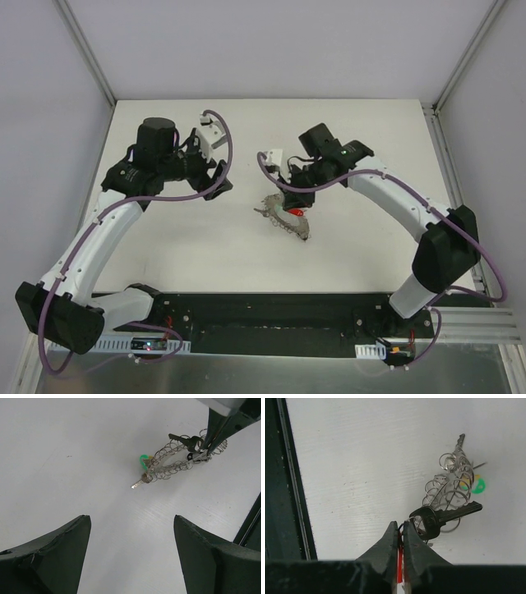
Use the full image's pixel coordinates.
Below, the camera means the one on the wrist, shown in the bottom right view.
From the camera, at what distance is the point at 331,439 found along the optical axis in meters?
0.300

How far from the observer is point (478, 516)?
10.69 inches

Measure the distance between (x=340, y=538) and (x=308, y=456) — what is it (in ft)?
0.448

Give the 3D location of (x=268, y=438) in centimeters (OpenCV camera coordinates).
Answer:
(-20.1, -9.0, 32.3)

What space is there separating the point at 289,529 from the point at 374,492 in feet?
0.524

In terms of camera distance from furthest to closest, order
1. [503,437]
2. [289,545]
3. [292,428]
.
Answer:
[289,545], [292,428], [503,437]

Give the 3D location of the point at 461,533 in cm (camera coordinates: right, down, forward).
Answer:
(9.4, 5.3, 27.9)

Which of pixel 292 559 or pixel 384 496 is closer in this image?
pixel 384 496

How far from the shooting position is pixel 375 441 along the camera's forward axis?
28.9 centimetres

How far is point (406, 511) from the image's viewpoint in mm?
290

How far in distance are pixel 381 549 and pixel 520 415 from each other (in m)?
0.263

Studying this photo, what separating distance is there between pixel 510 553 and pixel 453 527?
0.086 meters

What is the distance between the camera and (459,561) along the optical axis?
284 millimetres

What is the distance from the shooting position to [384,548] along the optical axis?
0.305 feet

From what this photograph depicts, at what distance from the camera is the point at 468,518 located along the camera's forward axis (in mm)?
274

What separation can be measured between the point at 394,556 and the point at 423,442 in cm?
22.0

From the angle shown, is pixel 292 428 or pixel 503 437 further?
pixel 292 428

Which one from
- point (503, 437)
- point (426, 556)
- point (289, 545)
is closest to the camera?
point (426, 556)

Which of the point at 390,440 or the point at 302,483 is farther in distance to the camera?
the point at 302,483

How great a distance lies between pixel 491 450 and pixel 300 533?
0.319m

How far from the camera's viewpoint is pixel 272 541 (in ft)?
1.115

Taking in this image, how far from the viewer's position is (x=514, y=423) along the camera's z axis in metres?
0.252

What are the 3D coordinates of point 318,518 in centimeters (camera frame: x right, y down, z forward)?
(-12.2, 3.5, 31.8)
